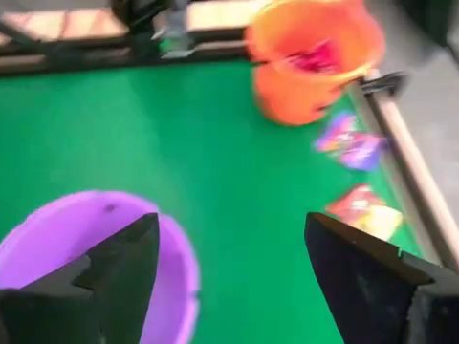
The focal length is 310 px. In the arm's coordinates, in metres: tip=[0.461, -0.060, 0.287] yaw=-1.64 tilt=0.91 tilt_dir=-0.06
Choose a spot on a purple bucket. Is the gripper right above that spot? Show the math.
Purple bucket: pixel (76, 221)
Spot straight below the gripper: (219, 320)
Offset right in the image ≈ -0.148 m
Offset up in the image ≈ 0.081 m
Image right, in the arm's axes = (cos(yaw), sin(yaw)) = (cos(-1.64), sin(-1.64)) = (-0.069, -0.998)
Image up, in the arm's axes = (-sin(yaw), cos(yaw)) = (0.998, -0.069)
Move = offset right * image right + offset up * image up = -0.148 * (-0.069, -0.998) + 0.081 * (0.998, -0.069) = (0.091, 0.142) m
Goal = tip + move = (0.461, -0.060) + (0.091, 0.142) = (0.552, 0.082) m
Distance to move = sqrt(0.091^2 + 0.142^2) = 0.169 m
Lined up (within 0.02 m)? 0.169 >= 0.02, so no
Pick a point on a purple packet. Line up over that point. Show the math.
Purple packet: pixel (360, 156)
Spot straight below the gripper: (219, 320)
Offset right in the image ≈ 0.214 m
Offset up in the image ≈ 0.223 m
Image right, in the arm's axes = (cos(yaw), sin(yaw)) = (cos(-1.64), sin(-1.64)) = (-0.069, -0.998)
Image up, in the arm's axes = (-sin(yaw), cos(yaw)) = (0.998, -0.069)
Move = offset right * image right + offset up * image up = 0.214 * (-0.069, -0.998) + 0.223 * (0.998, -0.069) = (0.208, -0.229) m
Goal = tip + move = (0.461, -0.060) + (0.208, -0.229) = (0.669, -0.289) m
Distance to move = sqrt(0.208^2 + (-0.229)^2) = 0.309 m
Lined up already (within 0.02 m)? 0.309 >= 0.02, so no
